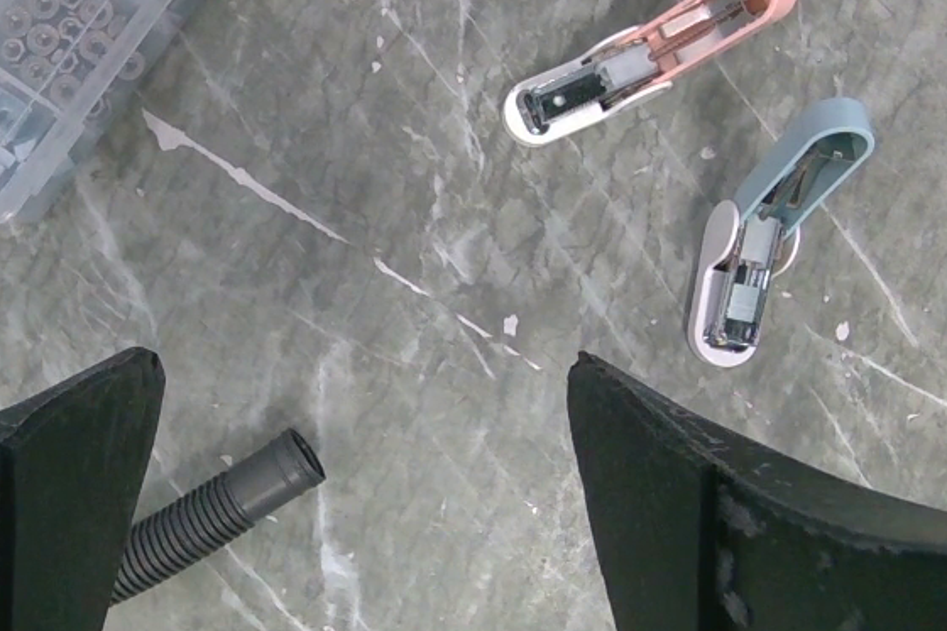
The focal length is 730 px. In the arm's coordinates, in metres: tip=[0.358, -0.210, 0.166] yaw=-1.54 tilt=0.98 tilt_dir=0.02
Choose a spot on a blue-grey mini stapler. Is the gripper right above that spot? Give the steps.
Blue-grey mini stapler: pixel (822, 148)
Spot straight below the gripper: (370, 354)
Error right in the picture ≈ 0.156 m
Error up in the picture ≈ 0.073 m
Picture right, in the arm's axes = (cos(yaw), sin(yaw)) = (cos(-1.54), sin(-1.54)) = (0.031, -1.000)
Picture up, in the arm's axes = (-sin(yaw), cos(yaw)) = (1.000, 0.031)
Move = error right · picture right + error up · picture up = 0.156 · (0.031, -1.000) + 0.073 · (1.000, 0.031) = (0.078, -0.154) m
New position = tip + move = (0.358, -0.210) + (0.078, -0.154) = (0.436, -0.364) m
Distance to move = √(0.078² + (-0.154)²) = 0.173 m
Lined up (within 0.02 m)? 0.173 ≥ 0.02, so no
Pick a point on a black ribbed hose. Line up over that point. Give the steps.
Black ribbed hose: pixel (215, 511)
Spot straight below the gripper: (370, 354)
Error right in the picture ≈ -0.057 m
Error up in the picture ≈ -0.059 m
Picture right, in the arm's axes = (cos(yaw), sin(yaw)) = (cos(-1.54), sin(-1.54)) = (0.031, -1.000)
Picture up, in the arm's axes = (-sin(yaw), cos(yaw)) = (1.000, 0.031)
Move = error right · picture right + error up · picture up = -0.057 · (0.031, -1.000) + (-0.059) · (1.000, 0.031) = (-0.061, 0.055) m
New position = tip + move = (0.358, -0.210) + (-0.061, 0.055) = (0.297, -0.155) m
Distance to move = √((-0.061)² + 0.055²) = 0.082 m
Already lined up (within 0.02 m)? 0.082 ≥ 0.02, so no
